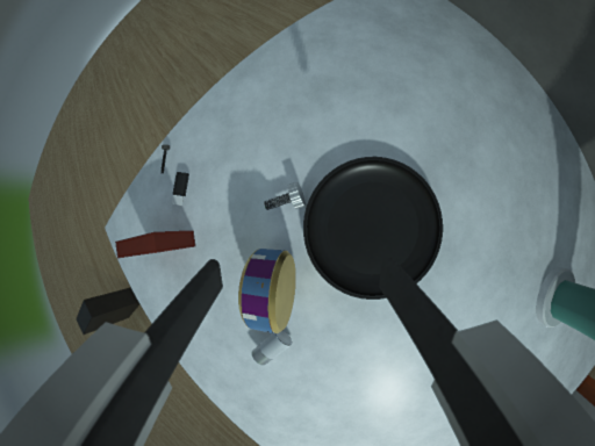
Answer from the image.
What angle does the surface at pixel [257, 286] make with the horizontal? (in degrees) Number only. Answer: 21
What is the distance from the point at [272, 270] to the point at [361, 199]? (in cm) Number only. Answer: 12.5
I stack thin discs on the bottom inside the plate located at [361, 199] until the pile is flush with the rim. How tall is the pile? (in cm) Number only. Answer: 1.5
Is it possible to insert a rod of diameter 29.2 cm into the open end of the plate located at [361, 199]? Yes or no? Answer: No.
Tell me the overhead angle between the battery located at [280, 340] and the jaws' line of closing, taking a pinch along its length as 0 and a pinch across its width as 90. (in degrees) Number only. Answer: 46
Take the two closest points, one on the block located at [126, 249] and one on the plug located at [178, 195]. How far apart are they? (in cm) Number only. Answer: 3.7
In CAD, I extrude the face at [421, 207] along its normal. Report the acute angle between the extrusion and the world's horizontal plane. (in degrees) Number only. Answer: 69
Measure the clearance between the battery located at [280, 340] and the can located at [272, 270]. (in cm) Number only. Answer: 2.3
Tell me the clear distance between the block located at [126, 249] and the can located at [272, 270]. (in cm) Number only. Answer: 10.9
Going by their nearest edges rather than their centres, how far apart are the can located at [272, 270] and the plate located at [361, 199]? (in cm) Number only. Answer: 1.6
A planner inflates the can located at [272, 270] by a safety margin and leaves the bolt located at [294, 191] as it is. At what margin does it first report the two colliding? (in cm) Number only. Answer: 4.4
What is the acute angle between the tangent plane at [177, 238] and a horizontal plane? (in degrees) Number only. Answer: 90
